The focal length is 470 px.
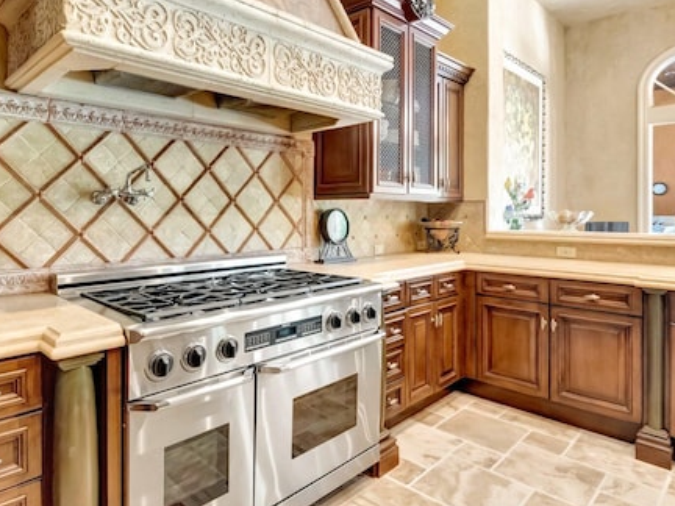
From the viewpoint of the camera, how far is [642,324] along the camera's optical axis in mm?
2736

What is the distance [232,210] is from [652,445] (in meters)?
2.51

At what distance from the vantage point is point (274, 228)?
9.10 ft

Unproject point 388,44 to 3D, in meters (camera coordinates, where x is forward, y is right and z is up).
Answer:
(2.95, 0.31, 1.32)

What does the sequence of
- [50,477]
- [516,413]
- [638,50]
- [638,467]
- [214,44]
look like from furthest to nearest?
[638,50] > [516,413] > [638,467] > [214,44] > [50,477]

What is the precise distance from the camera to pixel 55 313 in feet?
4.81

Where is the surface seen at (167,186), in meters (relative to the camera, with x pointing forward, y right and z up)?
(2.19, -0.83, 0.33)

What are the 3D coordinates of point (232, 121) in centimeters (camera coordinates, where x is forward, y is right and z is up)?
(240, -56, 70)

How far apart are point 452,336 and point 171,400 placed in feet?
7.30

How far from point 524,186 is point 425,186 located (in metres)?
2.17

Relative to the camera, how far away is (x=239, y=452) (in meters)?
1.67

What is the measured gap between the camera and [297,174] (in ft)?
9.59

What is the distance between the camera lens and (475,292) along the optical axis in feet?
10.9

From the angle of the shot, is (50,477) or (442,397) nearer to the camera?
(50,477)

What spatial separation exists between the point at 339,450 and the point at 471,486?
687mm

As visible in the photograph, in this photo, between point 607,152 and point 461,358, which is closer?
point 461,358

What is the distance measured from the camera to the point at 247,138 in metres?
2.57

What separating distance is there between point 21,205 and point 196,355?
997 millimetres

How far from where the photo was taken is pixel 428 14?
122 inches

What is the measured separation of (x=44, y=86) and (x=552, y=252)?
3356 millimetres

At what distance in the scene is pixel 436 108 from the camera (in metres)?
3.52

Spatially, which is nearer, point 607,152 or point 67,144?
point 67,144

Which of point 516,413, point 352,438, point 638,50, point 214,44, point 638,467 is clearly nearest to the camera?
point 214,44
